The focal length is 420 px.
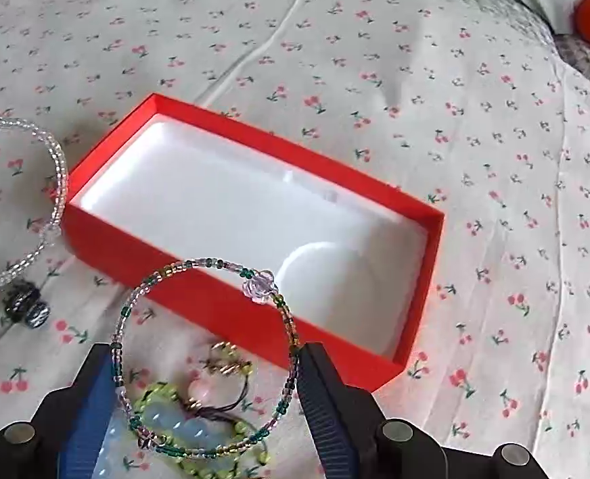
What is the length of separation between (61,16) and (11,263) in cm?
30.1

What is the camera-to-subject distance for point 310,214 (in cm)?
22.0

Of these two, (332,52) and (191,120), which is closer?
(191,120)

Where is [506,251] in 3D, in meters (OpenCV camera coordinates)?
(0.150, 0.008, 0.268)

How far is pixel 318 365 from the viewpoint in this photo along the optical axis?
102 millimetres

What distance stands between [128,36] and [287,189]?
0.235 meters

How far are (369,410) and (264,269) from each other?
11.9cm

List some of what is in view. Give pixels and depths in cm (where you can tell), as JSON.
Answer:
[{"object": "small dark bead charm", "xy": [26, 305], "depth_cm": 18.4}, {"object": "open red box", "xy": [140, 244], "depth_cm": 16.9}, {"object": "yellow-green bead bracelet", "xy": [227, 471]}]

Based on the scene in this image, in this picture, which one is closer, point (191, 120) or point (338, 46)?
point (191, 120)

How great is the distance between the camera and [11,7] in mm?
373

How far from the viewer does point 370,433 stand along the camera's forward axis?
78mm

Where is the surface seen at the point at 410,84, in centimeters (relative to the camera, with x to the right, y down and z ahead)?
(10.5, -13.3, 33.8)

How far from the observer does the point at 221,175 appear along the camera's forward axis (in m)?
0.225

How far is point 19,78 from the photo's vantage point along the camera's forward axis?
0.942 ft

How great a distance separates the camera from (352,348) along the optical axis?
0.528ft

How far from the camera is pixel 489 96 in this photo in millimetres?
354

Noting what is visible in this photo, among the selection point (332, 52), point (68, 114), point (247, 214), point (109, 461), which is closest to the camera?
point (109, 461)
